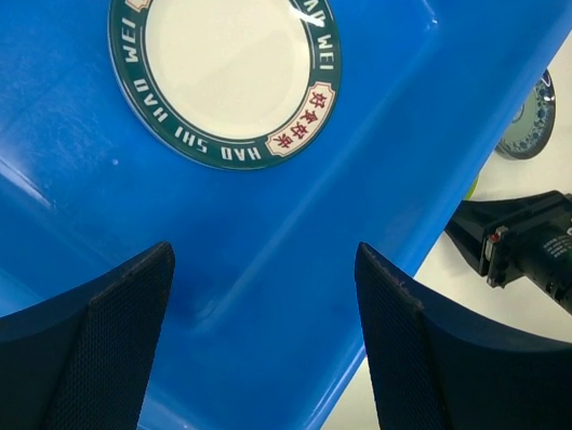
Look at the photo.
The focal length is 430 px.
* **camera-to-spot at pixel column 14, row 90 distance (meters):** 0.290
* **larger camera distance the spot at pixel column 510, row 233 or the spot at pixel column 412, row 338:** spot at pixel column 510, row 233
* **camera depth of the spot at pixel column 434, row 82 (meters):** 0.419
